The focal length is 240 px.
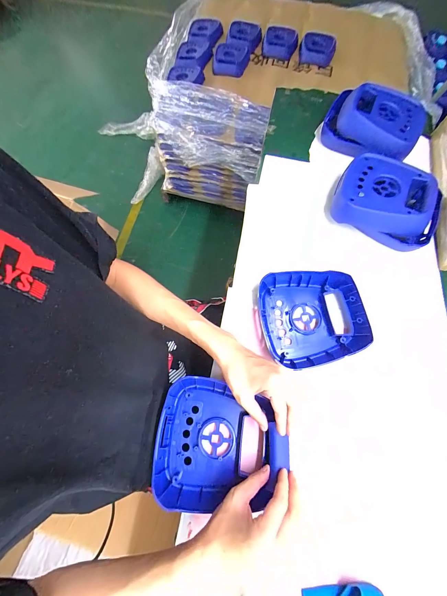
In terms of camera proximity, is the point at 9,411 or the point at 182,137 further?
the point at 182,137

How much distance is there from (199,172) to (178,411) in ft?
3.785

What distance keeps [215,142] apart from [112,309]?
1015mm

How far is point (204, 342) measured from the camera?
1.132 ft

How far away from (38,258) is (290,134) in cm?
66.5

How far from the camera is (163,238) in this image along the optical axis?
4.586 feet

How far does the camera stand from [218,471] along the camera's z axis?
35.9 cm

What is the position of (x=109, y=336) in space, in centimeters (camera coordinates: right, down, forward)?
(-14.2, 4.8, 30.2)

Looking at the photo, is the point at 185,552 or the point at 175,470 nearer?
the point at 185,552

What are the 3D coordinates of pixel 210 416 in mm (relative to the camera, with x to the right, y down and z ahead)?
(-20, 186, 381)

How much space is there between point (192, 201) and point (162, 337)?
3.730 ft

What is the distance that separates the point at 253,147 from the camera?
103.4 cm

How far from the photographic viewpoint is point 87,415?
260 mm

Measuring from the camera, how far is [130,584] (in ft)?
0.865

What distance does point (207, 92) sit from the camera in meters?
0.985

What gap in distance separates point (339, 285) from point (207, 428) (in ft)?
1.092

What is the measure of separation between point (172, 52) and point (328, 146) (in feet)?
3.696

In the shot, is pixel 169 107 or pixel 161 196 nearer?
pixel 169 107

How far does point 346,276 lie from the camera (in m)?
0.433

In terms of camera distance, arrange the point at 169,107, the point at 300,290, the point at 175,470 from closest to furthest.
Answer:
the point at 175,470
the point at 300,290
the point at 169,107

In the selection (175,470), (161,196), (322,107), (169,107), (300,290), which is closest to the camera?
(175,470)

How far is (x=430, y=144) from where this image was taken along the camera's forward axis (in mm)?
633

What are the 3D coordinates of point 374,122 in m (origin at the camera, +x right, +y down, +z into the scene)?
(0.360, -0.418, 0.575)
